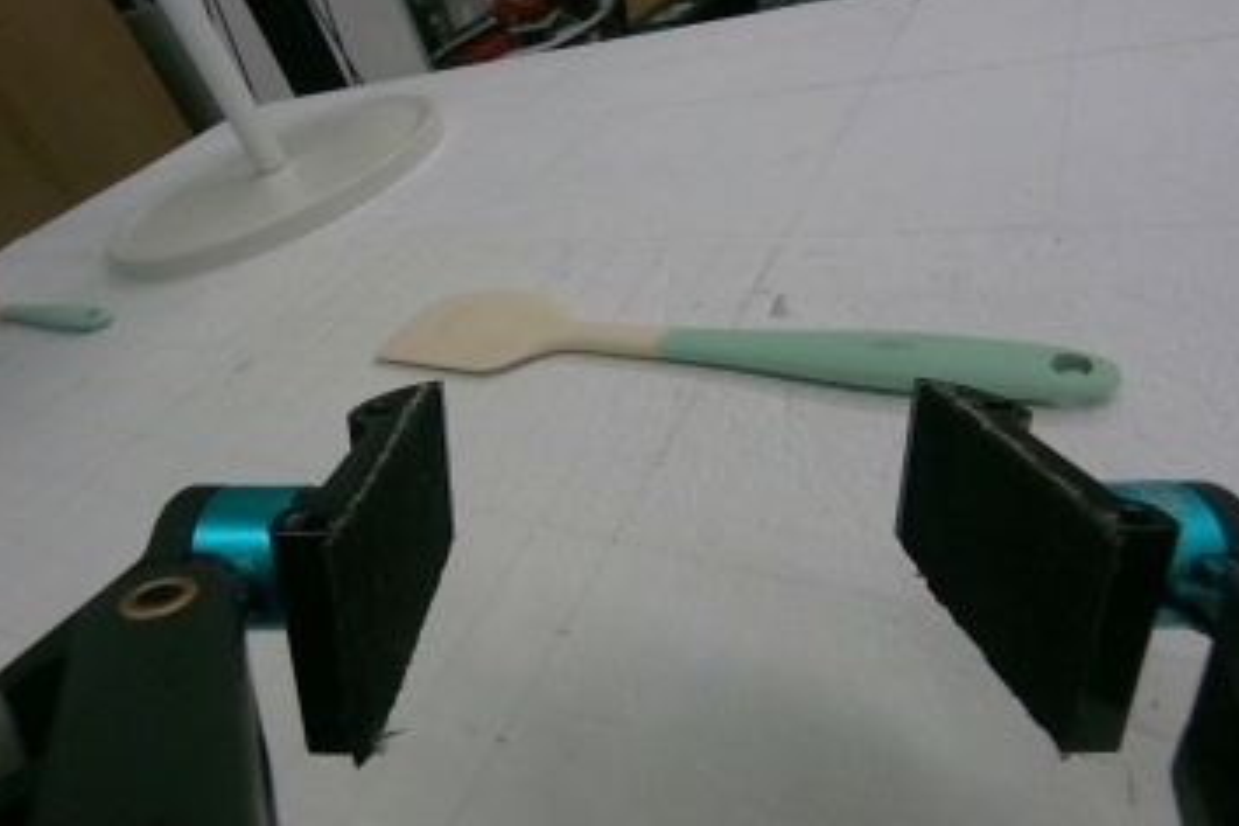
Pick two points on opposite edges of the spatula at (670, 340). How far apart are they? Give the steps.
Actual size ≈ 20.7 cm
Edges: (405, 326), (1115, 365)
Size in the image = sqrt((1115 - 405)^2 + (365 - 326)^2) = 711 px
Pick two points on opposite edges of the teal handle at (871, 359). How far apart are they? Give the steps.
Actual size ≈ 10.5 cm
Edges: (659, 343), (1117, 378)
Size in the image = sqrt((1117 - 659)^2 + (378 - 343)^2) = 459 px
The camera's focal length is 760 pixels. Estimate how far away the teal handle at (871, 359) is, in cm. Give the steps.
Distance from the camera = focal length * actual size / size in the image = 760 * 10.5 / 459 = 17.4 cm
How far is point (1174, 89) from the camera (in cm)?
24.1
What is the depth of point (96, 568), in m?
0.216
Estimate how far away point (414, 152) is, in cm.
41.3
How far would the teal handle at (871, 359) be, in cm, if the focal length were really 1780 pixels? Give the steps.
Distance from the camera = focal length * actual size / size in the image = 1780 * 10.5 / 459 = 40.7 cm
